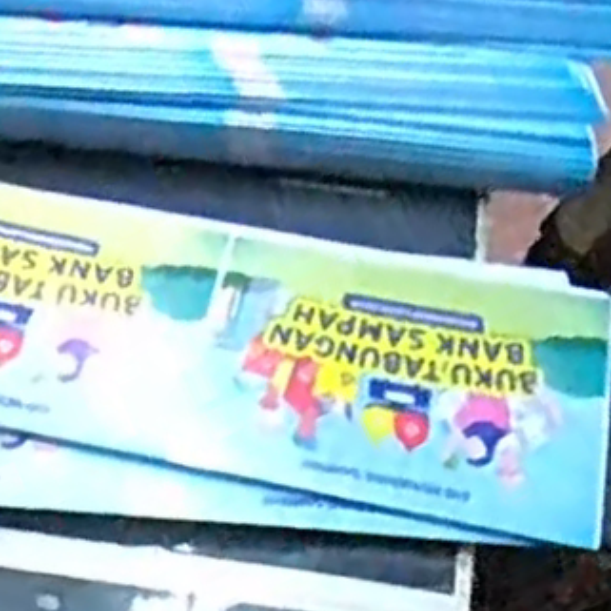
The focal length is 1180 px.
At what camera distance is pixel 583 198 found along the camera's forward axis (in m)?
0.778

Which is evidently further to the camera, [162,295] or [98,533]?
[162,295]

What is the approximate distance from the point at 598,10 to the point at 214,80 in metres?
0.178

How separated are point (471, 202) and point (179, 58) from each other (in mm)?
139

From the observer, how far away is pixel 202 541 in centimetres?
41.1

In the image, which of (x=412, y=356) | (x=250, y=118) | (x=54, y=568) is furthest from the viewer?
(x=250, y=118)

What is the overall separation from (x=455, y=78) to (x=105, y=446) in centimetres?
22.5

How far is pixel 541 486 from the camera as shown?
421 millimetres

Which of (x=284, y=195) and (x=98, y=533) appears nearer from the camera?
(x=98, y=533)

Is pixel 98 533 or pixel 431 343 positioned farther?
pixel 431 343

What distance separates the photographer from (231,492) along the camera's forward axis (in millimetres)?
417

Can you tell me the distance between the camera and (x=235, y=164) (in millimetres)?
518

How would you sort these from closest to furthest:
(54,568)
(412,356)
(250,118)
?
(54,568) < (412,356) < (250,118)

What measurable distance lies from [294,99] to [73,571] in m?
0.220

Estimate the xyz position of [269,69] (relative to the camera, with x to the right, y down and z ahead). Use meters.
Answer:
(-0.016, -0.099, 0.510)

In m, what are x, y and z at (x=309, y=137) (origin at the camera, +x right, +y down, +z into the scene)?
(0.001, -0.070, 0.508)

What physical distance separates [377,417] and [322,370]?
28 mm

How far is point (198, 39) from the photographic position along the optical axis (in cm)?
52.0

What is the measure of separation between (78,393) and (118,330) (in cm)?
3.2

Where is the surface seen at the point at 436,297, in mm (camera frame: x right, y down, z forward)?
(52, -3, 470)

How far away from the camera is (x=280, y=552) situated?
41.3 cm

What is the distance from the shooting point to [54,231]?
47.4 cm

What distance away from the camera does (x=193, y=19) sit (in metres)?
0.525
